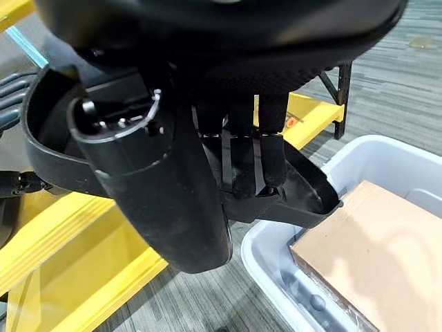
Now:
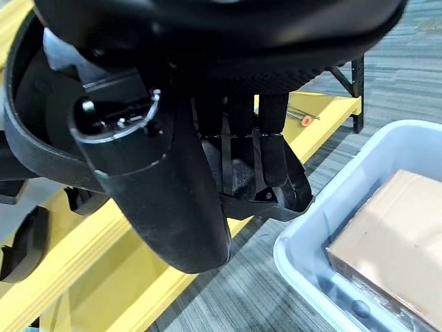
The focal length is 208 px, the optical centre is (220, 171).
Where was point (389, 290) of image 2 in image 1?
[339, 289]
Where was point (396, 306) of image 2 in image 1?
[345, 303]
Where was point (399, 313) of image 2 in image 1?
[347, 310]
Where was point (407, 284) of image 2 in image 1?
[355, 284]
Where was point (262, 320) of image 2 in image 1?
[228, 307]
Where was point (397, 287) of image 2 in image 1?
[347, 286]
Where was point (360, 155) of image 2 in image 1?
[331, 163]
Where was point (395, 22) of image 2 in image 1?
on the gripper
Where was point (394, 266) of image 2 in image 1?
[347, 267]
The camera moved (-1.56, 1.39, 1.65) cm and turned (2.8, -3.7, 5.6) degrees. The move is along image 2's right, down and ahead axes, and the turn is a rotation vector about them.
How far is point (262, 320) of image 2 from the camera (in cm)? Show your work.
Match in image 1: (228, 307)
Lens distortion: small
Corrected for the turn = (228, 307) rotated by (-2.8, 3.7, -5.6) degrees = (256, 321)
Parallax in x = 256 − 262 = -6 px, too small to triangulate
Depth by eye ≈ 71.3 cm
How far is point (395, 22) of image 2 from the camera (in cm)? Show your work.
Match in image 1: it moves with the camera, so can't triangulate
Depth by eye ≈ 5.2 cm
